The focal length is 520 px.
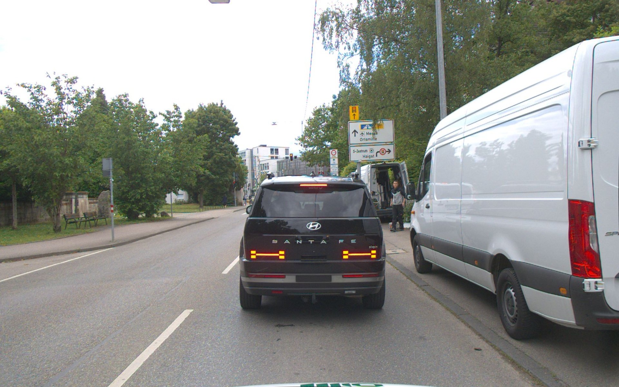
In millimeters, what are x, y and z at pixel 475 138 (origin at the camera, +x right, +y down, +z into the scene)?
(2023, -624, 6559)

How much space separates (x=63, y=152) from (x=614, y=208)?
21.5 metres

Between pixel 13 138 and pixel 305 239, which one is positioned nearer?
pixel 305 239

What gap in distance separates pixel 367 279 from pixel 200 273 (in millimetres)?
4891

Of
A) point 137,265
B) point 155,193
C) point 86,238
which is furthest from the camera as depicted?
point 155,193

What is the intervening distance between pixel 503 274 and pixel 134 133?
28.9 metres

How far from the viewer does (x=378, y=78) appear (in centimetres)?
2200

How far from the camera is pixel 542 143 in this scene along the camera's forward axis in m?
4.69

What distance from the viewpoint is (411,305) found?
7.02m

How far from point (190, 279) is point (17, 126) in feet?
52.5

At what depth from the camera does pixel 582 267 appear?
4.08m

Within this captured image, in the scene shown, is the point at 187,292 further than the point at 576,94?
Yes

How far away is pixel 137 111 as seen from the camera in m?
31.2

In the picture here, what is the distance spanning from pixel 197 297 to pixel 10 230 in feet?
73.8

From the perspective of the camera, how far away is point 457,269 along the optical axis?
7.42 m

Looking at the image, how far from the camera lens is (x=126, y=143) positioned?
3121 centimetres

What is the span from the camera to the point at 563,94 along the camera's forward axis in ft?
14.2

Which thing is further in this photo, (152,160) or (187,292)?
(152,160)

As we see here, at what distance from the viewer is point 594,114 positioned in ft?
13.1

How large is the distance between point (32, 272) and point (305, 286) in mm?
8878

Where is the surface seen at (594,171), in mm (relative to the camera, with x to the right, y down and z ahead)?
(2126, -140, 3946)

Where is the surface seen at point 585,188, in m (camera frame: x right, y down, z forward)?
(2.07, -0.01, 3.98)

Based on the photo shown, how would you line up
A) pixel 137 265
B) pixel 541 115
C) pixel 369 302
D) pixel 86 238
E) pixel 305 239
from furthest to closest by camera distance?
pixel 86 238, pixel 137 265, pixel 369 302, pixel 305 239, pixel 541 115
